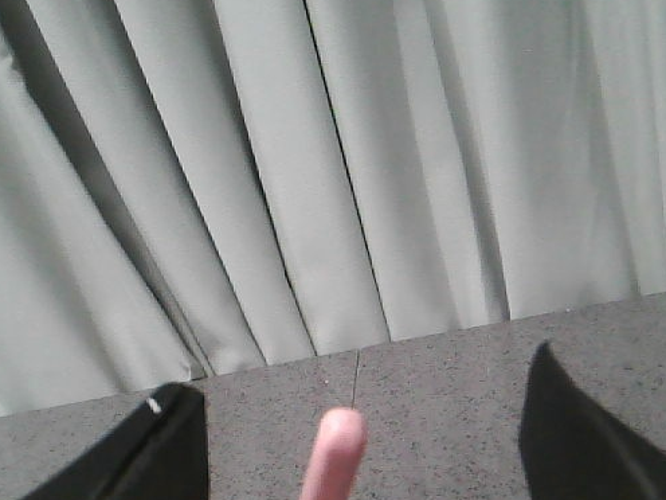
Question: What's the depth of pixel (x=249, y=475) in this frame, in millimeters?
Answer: Approx. 468mm

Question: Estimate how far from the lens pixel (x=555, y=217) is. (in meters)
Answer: Approx. 0.561m

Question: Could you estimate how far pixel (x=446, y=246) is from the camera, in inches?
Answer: Approx. 23.2in

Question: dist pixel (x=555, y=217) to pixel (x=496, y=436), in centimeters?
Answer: Approx. 21.0cm

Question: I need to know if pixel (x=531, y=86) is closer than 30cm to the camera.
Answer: Nope

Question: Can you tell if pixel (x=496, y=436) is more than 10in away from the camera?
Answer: Yep

